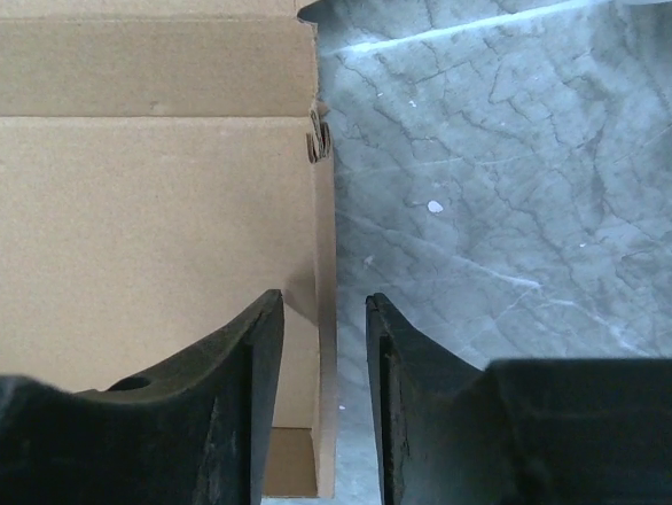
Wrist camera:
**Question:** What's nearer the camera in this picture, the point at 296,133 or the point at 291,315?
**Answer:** point at 296,133

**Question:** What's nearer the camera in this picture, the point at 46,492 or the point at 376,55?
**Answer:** point at 46,492

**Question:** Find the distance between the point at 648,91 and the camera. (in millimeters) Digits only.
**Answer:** 117

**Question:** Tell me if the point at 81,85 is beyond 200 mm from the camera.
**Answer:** No

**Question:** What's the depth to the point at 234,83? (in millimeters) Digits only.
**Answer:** 120

